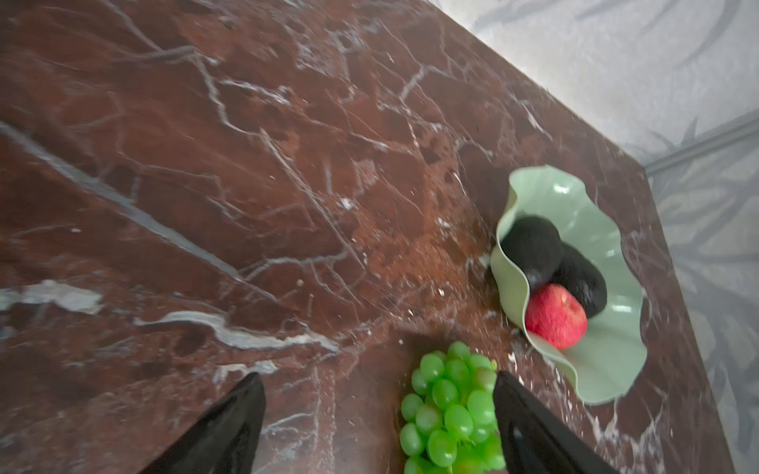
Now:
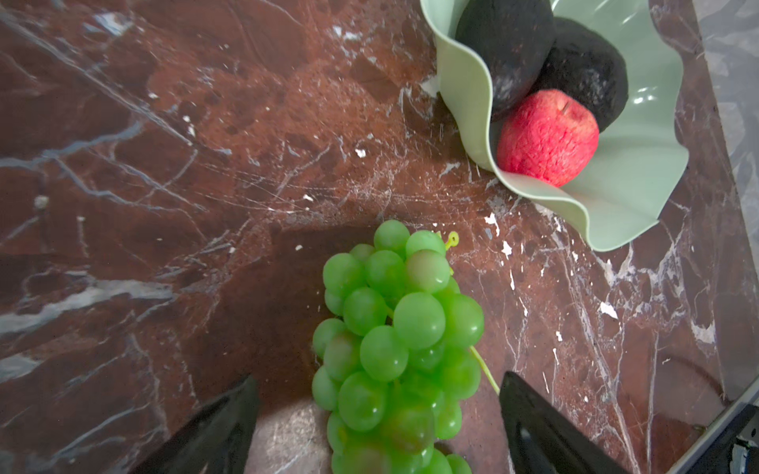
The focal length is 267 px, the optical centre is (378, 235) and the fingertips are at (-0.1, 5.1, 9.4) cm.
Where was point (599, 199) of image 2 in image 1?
[586, 365]
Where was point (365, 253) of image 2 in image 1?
[443, 357]
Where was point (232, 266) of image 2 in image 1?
[367, 342]
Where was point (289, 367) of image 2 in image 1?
[382, 419]
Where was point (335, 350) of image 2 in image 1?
[426, 413]
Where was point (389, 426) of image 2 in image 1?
[458, 467]
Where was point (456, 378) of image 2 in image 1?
[493, 454]
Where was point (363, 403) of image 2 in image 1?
[445, 448]
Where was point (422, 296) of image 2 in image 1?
[484, 394]
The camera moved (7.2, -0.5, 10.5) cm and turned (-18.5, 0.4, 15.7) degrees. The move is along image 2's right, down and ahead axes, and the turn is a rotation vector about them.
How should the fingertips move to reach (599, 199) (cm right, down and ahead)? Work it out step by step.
Same point in image 1: (586, 365)
Lens distortion: small, but non-square pixels can throw off triangulation
Estimated depth ≈ 18.6 cm
Right of the camera ≈ 15.5 cm
Down from the camera ≈ -2.4 cm
From the fingertips = (right, down, depth) − fingertips = (15.5, -2.4, 18.6) − (-0.1, 5.1, 9.4) = (15.6, -7.5, 9.2) cm
Is that point where the fingertips would close? no
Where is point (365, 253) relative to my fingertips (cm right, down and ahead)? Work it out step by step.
Same point in image 1: (443, 357)
Lens distortion: small
With the camera's turn undone = (443, 357) rotated by (18.5, -0.4, -15.7) degrees = (453, 245)
Shift in x = 453 − 365 = 88 px
Pixels from centre = 453 − 378 = 75 px
Depth = (focal length × move right − pixels from centre × move ahead) / shift = (267 × 7.2 − 75 × 10.5) / 88 = (1922.4 − 787.5) / 88 = 1134.9 / 88 = 12.9 cm
Right of the camera = (x − centre x) × depth / focal length = (365 − 378) × 12.9 / 267 = -0.6 cm
Down from the camera = (y − centre y) × depth / focal length = (253 − 235) × 12.9 / 267 = 0.9 cm
From the fingertips = (right, down, depth) − fingertips = (-0.6, 0.9, 12.9) − (-0.1, 5.1, 9.4) = (-0.5, -4.2, 3.5) cm
Is that point where the fingertips would close? no
